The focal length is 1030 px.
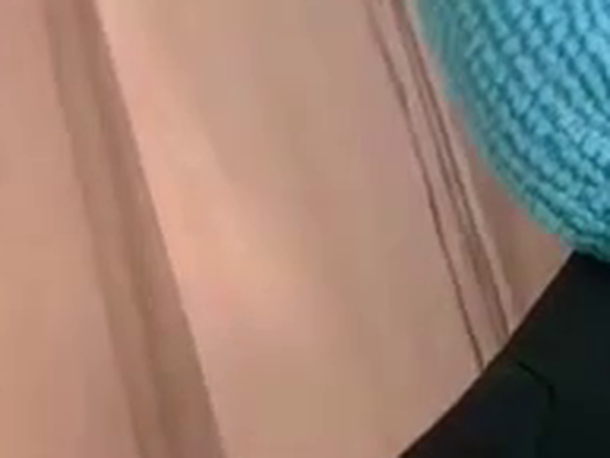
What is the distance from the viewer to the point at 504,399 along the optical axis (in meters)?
0.070

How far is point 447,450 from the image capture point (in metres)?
0.064

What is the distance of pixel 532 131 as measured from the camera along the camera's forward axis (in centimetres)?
9.0

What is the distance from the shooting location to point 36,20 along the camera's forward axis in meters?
0.141

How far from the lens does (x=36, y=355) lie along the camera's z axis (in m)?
0.146

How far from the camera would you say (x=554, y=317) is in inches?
3.24

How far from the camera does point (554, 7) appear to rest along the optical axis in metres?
0.091

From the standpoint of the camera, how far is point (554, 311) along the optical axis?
0.275ft

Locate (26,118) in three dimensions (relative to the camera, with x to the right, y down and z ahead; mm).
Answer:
(-34, -15, 143)

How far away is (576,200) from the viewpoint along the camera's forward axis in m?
0.088
